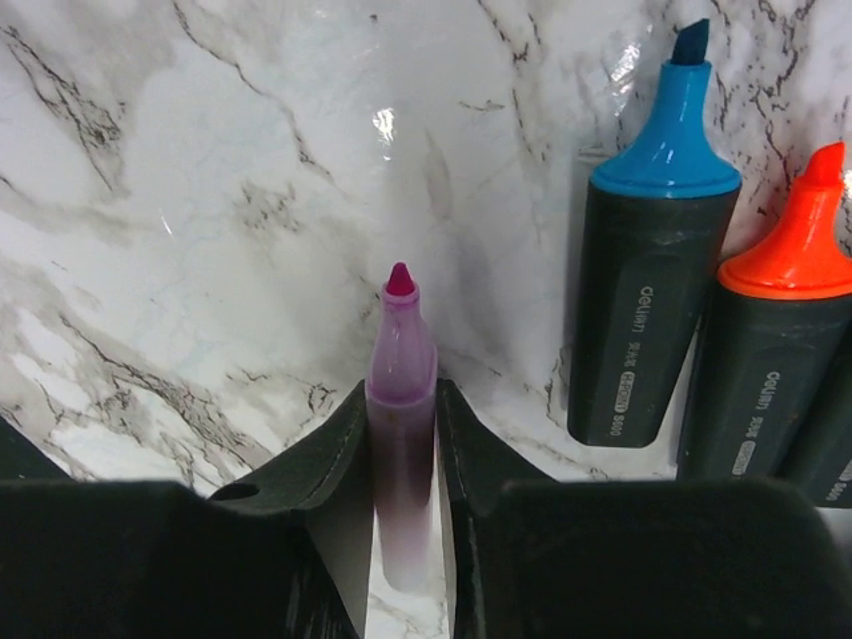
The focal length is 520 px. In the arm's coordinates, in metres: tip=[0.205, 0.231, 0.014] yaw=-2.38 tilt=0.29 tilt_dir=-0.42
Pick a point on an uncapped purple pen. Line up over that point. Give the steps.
Uncapped purple pen: pixel (402, 360)
Where the gripper would land: (408, 391)
Offset right in the picture ≈ 0.002 m
Offset up in the picture ≈ 0.027 m
Picture right, in the arm's axes = (cos(yaw), sin(yaw)) = (cos(-2.38), sin(-2.38)) = (-0.724, -0.690)
Picture up, in the arm's axes = (-sin(yaw), cos(yaw)) = (0.690, -0.724)
Move = offset right · picture right + offset up · picture up = 0.002 · (-0.724, -0.690) + 0.027 · (0.690, -0.724) = (0.017, -0.021) m
Goal = tip + move = (0.205, 0.231) + (0.017, -0.021) = (0.222, 0.210) m
Distance to move = √(0.017² + (-0.021)²) = 0.027 m
Lined up before the move (within 0.02 m)? 0.027 ≥ 0.02, so no
